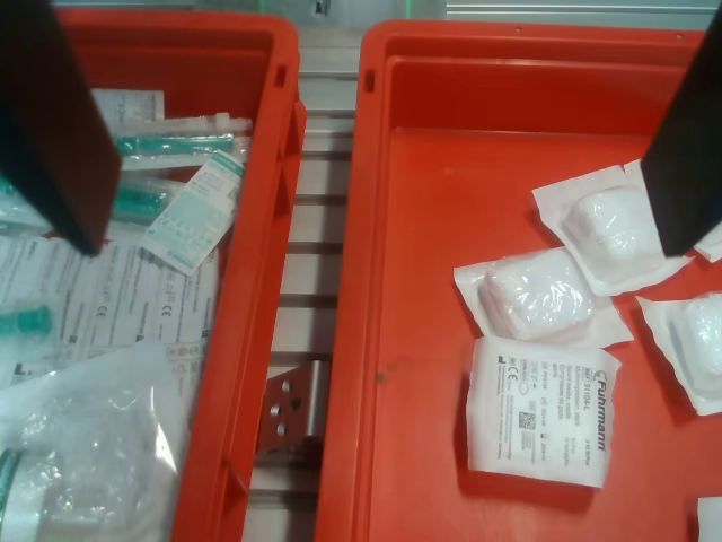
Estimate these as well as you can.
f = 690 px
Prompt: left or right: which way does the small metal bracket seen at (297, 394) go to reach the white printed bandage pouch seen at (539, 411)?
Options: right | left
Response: right

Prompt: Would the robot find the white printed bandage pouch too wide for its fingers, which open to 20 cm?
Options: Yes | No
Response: No

